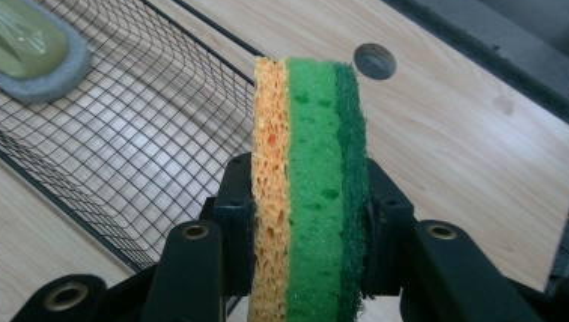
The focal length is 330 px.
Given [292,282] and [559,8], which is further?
[559,8]

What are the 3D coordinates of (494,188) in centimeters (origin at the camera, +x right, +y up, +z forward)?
(21.2, -2.8, 33.8)

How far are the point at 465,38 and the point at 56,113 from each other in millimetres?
1429

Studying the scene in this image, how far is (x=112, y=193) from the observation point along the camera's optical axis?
26.5 centimetres

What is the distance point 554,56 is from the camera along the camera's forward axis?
134.2 centimetres

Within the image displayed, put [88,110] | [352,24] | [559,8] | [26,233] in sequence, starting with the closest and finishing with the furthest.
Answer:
[26,233], [88,110], [352,24], [559,8]

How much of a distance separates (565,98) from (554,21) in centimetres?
30.1

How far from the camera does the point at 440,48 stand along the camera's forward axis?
0.39 meters

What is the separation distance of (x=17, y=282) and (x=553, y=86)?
1655 millimetres

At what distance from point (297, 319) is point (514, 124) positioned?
402 millimetres

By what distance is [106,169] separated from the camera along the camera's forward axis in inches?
10.65

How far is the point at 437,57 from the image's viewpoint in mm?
383

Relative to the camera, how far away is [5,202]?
0.25m

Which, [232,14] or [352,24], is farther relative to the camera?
[352,24]

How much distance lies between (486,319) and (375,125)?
300 mm

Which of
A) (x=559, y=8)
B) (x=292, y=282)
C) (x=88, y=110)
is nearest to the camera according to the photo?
(x=292, y=282)

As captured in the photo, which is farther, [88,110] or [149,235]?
[88,110]

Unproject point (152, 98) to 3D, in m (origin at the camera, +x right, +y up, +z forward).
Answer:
(-0.123, 0.058, 0.299)

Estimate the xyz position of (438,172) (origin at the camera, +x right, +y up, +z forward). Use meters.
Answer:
(0.154, -0.011, 0.332)

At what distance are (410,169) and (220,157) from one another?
18.5 cm

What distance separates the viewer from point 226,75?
32.4cm

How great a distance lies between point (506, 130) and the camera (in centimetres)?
36.7

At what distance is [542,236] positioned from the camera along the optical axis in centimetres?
32.9
